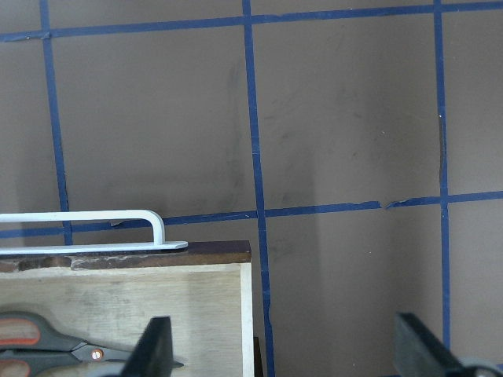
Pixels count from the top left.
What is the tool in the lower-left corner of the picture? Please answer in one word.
Scissors

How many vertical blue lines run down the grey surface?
Three lines

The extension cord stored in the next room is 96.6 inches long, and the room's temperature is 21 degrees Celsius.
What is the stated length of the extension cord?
96.6 inches

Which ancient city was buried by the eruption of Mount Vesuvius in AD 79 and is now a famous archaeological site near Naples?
Pompeii

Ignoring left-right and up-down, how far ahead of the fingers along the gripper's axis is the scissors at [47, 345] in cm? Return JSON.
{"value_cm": 16.9}

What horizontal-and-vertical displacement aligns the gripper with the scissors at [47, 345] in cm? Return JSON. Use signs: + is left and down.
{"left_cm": 20.4, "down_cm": 10.4}

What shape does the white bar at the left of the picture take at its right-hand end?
It bends downward at roughly a right angle with a rounded corner.

